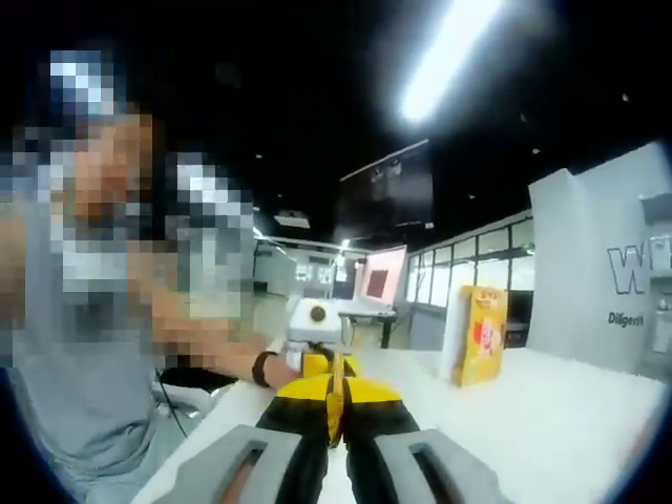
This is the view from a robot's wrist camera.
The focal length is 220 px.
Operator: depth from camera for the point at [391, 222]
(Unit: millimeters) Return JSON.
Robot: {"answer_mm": 812}
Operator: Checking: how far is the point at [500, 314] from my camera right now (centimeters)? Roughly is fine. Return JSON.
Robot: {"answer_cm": 46}
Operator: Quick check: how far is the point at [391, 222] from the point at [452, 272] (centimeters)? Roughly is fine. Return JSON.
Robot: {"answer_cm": 431}
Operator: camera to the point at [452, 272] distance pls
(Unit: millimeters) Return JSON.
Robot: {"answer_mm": 4458}
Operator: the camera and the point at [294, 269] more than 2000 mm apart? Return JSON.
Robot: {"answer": true}
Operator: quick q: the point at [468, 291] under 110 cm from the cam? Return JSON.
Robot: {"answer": true}
